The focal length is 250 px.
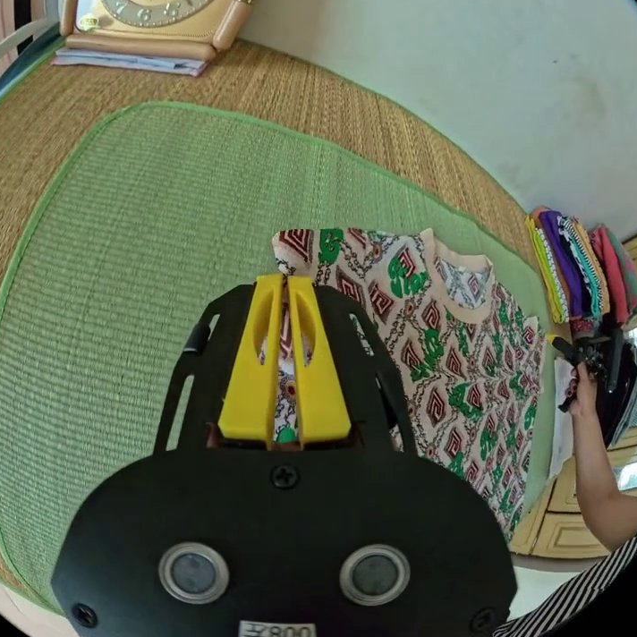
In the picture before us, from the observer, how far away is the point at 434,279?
356 millimetres

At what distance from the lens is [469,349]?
14.82 inches

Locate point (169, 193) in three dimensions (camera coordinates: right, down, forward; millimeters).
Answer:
(-158, -132, 217)

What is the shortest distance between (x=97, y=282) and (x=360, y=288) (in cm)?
27.6

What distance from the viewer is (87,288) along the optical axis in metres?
0.17

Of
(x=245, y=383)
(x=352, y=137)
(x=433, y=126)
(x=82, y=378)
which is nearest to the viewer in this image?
(x=245, y=383)

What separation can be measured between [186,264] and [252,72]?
0.40 m

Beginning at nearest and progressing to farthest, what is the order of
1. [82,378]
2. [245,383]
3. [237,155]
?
[245,383]
[82,378]
[237,155]

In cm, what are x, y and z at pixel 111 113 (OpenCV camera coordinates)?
(-27.2, -27.1, 18.6)

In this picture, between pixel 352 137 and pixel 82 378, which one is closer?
pixel 82 378

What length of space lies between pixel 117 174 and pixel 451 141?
0.78 m

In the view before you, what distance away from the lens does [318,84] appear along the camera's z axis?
36.2 centimetres

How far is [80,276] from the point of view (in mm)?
166

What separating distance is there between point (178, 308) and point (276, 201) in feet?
0.54

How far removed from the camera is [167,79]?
229mm

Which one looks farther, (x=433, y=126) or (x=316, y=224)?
(x=433, y=126)

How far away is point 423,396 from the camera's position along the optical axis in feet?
1.03

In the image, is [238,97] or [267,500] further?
[238,97]

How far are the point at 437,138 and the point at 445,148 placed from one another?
3.4 centimetres

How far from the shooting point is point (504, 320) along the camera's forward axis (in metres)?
0.45

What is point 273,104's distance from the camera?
0.30 meters

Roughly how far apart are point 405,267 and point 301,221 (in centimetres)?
15.5

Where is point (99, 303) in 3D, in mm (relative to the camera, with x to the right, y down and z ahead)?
(-197, -8, 174)
